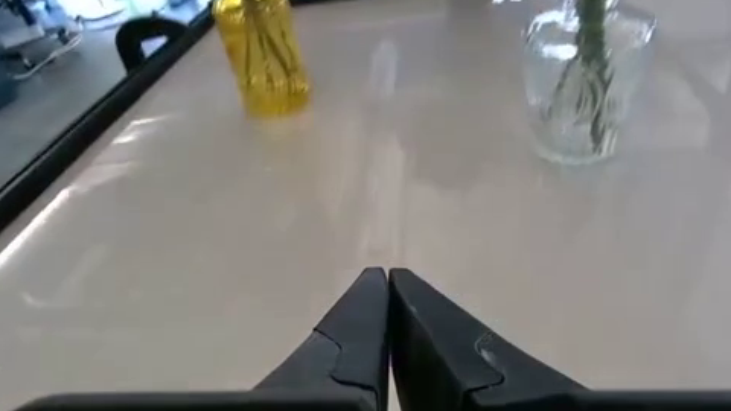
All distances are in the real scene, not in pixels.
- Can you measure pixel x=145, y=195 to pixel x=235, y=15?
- 16.0 cm.
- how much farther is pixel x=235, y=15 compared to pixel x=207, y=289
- 10.8 cm.
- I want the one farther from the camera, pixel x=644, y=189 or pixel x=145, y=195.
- Pixel x=145, y=195.
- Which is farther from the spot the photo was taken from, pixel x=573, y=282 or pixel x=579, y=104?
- Pixel x=579, y=104.
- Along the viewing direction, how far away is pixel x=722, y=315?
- 22.4 cm.
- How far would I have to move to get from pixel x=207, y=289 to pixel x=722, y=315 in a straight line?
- 25.6 cm.
